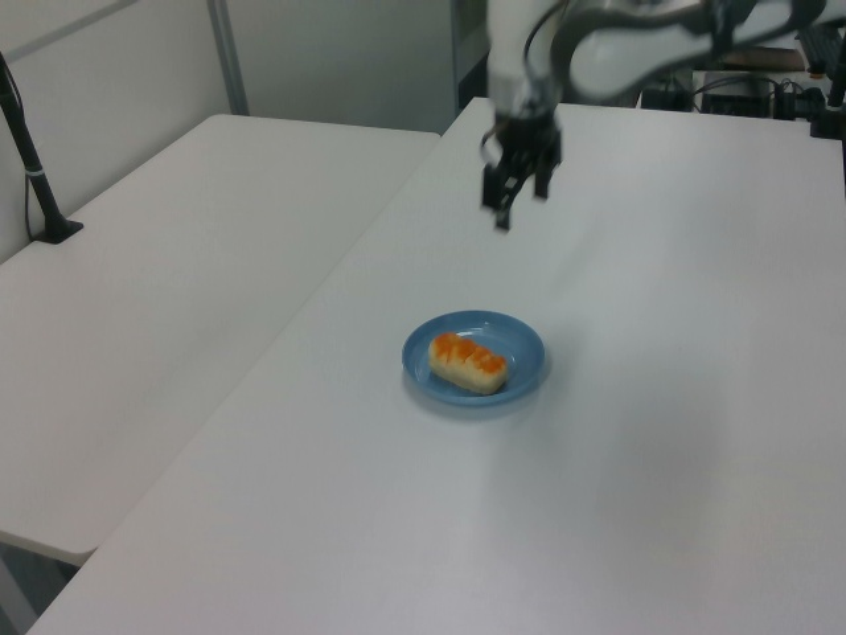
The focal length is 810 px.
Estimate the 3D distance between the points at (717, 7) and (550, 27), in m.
0.184
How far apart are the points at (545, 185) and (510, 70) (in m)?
0.214
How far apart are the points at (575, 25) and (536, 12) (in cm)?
8.7
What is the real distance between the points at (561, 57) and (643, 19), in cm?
8.6
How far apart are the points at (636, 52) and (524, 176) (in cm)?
25.5
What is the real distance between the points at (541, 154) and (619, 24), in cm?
25.8
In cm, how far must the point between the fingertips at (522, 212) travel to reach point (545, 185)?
4.9
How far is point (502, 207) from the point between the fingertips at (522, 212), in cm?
7.0
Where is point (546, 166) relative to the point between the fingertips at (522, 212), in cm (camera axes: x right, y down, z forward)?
2.7, -5.6, -3.5
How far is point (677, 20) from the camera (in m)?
0.773
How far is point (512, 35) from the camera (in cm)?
88.7
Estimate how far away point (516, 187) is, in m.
1.015
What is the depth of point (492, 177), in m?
0.991
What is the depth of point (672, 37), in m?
0.783
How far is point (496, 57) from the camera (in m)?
0.922
